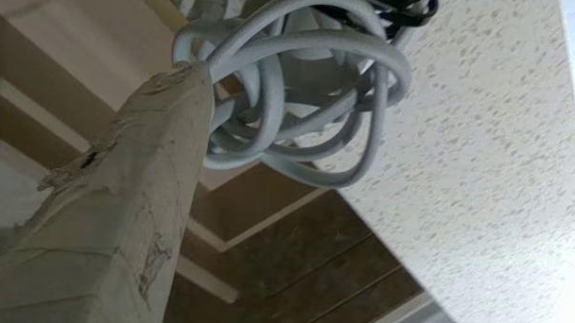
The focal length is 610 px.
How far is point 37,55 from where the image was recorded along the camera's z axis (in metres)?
0.84

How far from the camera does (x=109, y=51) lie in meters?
0.89

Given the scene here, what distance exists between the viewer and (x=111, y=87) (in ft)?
3.05

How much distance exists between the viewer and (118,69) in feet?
3.00

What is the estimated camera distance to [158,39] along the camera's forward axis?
0.90 metres
